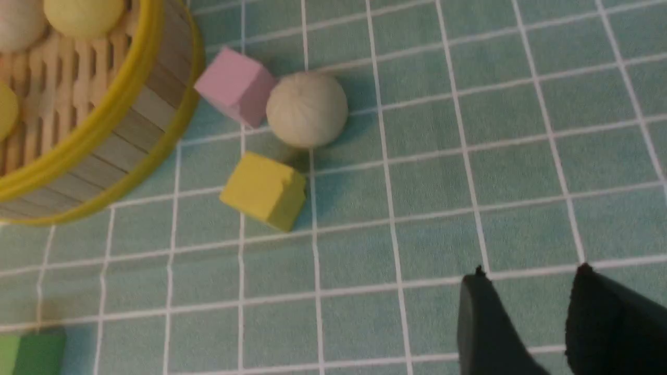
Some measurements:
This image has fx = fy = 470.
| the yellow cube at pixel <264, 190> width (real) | 4.7 centimeters |
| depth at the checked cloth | 27.7 centimeters |
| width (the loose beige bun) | 5.1 centimeters |
